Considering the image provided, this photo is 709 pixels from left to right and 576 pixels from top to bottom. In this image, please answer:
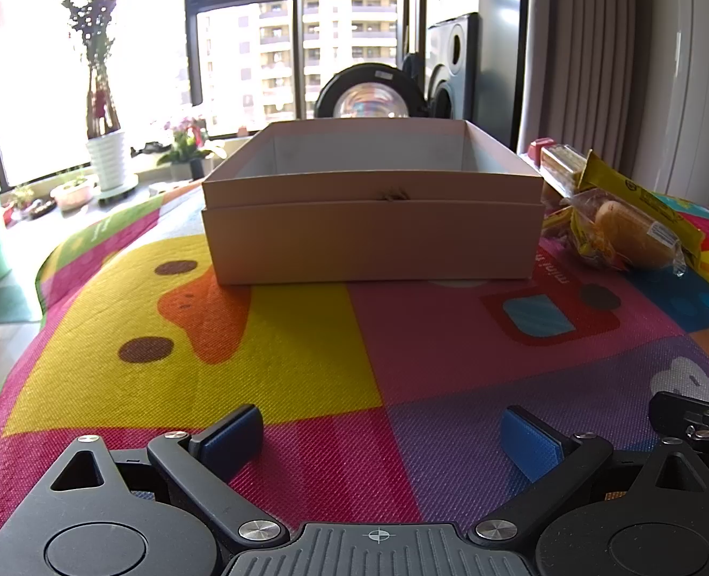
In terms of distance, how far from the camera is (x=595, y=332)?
0.197m

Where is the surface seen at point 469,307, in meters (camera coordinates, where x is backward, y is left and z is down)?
(-0.221, -0.065, 0.010)

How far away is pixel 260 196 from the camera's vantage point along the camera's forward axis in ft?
0.712

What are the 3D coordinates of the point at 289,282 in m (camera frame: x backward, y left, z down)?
(-0.243, 0.040, -0.003)

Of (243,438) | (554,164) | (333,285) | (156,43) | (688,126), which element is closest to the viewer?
(243,438)

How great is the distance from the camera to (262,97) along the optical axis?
238.8 cm

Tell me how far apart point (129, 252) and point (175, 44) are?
8.621 ft

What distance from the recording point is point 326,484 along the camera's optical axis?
0.132 meters

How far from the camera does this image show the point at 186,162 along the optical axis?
209.9cm

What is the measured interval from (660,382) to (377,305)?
0.164 m

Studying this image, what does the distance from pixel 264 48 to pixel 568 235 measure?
2579mm

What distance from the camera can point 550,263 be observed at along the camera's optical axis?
0.858ft

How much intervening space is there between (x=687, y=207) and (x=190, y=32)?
9.103 ft

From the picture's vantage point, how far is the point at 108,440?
0.140 m

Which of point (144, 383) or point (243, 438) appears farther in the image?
point (144, 383)

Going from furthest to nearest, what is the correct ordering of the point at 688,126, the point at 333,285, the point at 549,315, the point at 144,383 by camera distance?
the point at 688,126 > the point at 333,285 > the point at 549,315 > the point at 144,383

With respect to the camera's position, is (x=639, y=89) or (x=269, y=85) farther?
(x=269, y=85)

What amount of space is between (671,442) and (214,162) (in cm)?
249.7

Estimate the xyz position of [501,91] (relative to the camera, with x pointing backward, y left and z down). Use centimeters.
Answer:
(-91.4, -37.3, -52.3)

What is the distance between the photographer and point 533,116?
29.92 inches

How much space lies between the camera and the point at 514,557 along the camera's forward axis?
4.8 cm

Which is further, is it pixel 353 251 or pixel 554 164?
pixel 554 164

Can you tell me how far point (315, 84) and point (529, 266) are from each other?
99.63 inches
